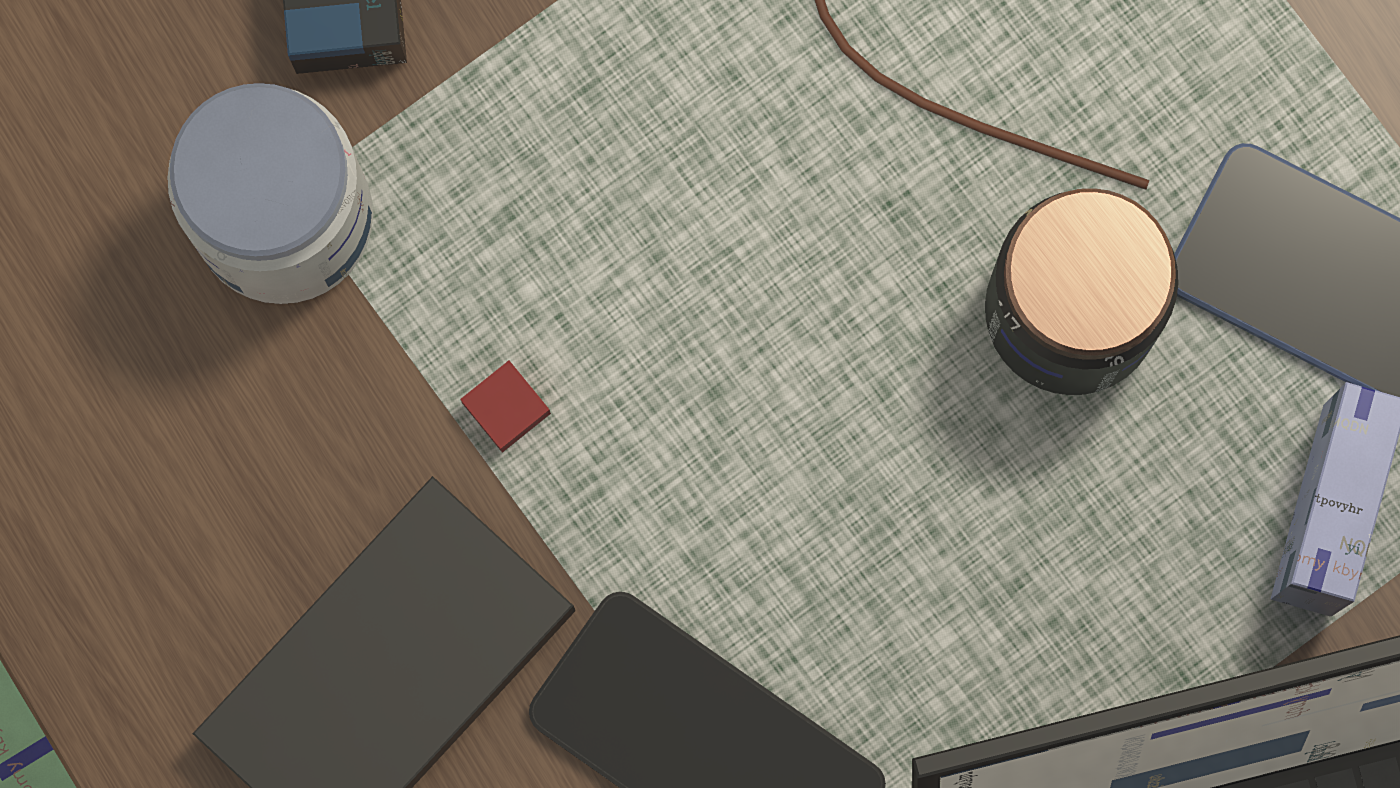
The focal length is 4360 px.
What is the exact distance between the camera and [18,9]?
1891 millimetres

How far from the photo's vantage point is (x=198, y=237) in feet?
5.848

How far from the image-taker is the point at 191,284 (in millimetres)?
1874

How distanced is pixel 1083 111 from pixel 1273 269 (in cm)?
10.7

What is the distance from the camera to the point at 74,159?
1882 millimetres

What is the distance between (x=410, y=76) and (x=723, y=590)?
26.1 cm

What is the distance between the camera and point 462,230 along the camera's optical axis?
73.85 inches

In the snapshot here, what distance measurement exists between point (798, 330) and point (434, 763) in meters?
0.241

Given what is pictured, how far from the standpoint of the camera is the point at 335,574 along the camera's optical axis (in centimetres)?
185.6

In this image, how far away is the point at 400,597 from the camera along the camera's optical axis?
5.996 feet

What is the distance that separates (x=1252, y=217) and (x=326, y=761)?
1.497 feet

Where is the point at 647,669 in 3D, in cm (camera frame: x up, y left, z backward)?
(-11.6, 2.2, -184.1)

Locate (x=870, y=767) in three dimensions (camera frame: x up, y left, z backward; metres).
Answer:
(-0.157, -0.072, -1.834)

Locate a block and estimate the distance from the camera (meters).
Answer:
(505, 406), 1.851 meters

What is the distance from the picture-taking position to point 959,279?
1.871 meters
